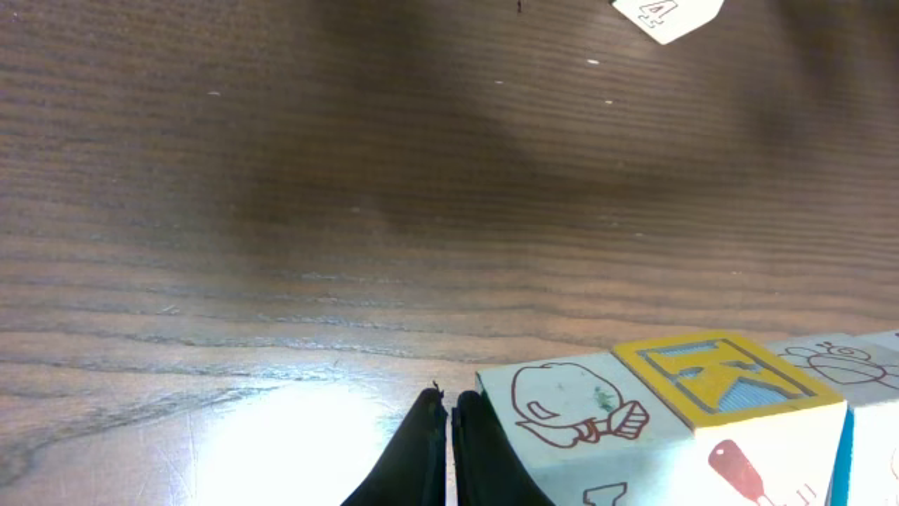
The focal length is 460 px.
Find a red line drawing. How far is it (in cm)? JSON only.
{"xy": [572, 413], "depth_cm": 8.4}
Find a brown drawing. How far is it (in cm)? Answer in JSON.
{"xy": [844, 364], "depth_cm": 10.1}
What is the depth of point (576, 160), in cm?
18.9
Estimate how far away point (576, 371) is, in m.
0.10
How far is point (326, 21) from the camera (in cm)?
15.7
